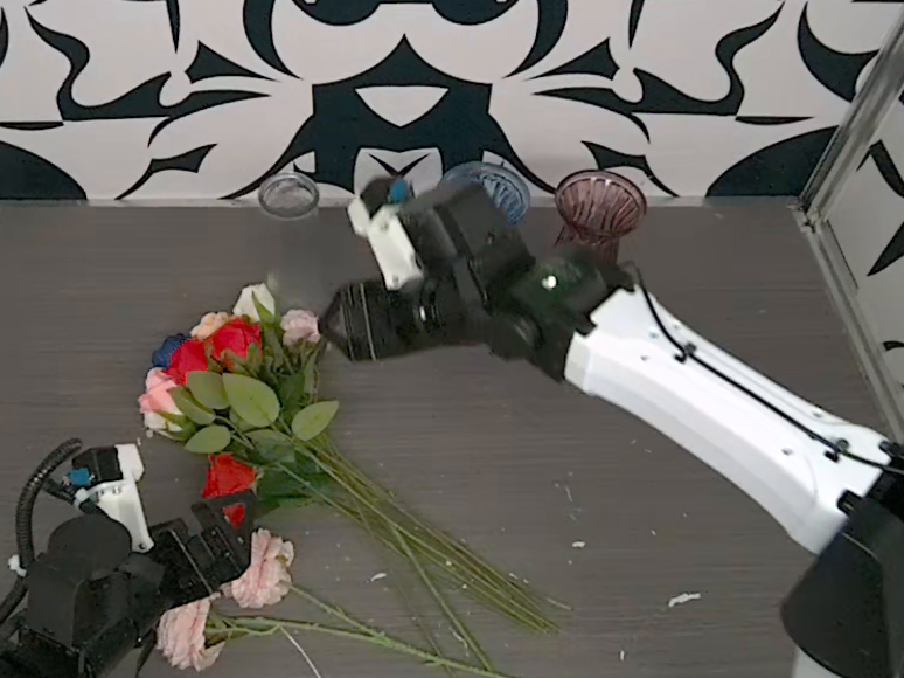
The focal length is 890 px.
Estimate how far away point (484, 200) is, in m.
0.618
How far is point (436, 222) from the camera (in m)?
0.623
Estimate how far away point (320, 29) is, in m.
1.077
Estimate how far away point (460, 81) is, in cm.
114.2
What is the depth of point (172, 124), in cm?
119.6
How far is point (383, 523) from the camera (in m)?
0.897
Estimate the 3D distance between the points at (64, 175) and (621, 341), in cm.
92.9
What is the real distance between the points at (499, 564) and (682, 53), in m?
0.670
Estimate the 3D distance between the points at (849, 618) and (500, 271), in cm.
29.2
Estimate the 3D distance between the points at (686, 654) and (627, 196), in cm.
47.3
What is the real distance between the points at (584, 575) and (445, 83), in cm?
61.7
